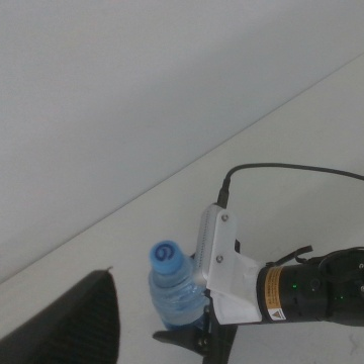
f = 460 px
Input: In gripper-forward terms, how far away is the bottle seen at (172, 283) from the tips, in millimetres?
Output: Approx. 275 mm.
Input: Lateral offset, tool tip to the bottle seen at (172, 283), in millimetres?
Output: Left 71 mm.
